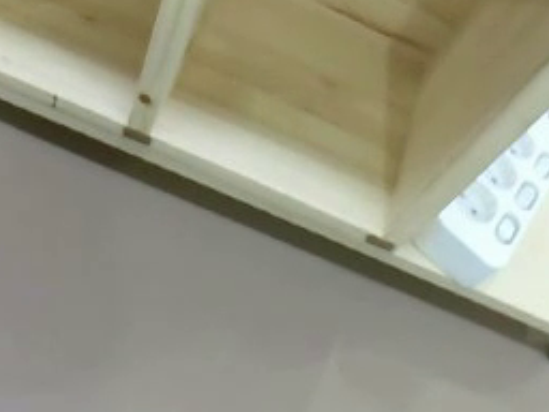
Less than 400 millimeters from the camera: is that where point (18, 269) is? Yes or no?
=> No
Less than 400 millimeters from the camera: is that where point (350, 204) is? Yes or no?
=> No
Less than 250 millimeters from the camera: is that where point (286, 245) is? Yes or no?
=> No
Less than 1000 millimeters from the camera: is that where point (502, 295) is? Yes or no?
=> Yes
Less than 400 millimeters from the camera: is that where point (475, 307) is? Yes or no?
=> No
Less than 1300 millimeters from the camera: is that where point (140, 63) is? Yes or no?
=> Yes
